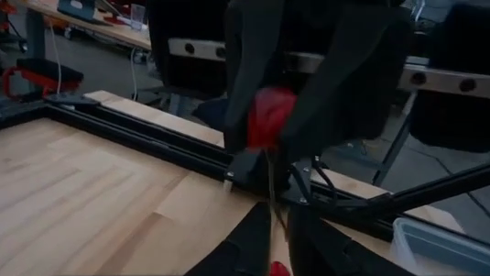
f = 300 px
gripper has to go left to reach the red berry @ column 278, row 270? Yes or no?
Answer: No.
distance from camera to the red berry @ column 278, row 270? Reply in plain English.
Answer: Around 29.2 cm.
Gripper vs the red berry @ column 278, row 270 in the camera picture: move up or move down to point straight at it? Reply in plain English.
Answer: Down in the wrist-cam view.
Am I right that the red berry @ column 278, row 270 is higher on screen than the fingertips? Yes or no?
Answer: No.
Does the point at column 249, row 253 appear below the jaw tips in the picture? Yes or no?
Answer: Yes.
